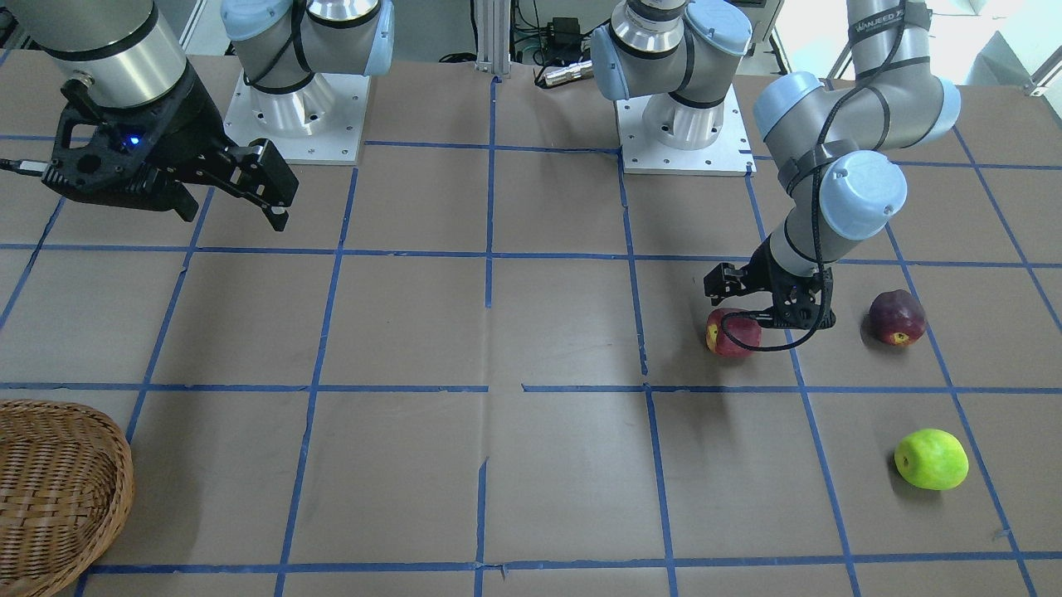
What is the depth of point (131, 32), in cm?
36.9
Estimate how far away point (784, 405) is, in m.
0.861
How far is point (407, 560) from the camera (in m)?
0.731
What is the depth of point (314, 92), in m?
1.038
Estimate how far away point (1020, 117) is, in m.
1.201
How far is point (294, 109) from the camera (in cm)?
103.5
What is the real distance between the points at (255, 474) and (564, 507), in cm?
41.7
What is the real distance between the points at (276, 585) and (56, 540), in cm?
27.6
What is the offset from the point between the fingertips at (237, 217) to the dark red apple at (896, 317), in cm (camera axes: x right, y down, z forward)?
83.8, 10.5, 30.4
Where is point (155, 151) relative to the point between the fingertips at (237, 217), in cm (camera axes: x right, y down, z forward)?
0.6, -3.1, -13.2
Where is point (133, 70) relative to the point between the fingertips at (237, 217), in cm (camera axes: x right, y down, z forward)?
2.5, -7.1, -18.5
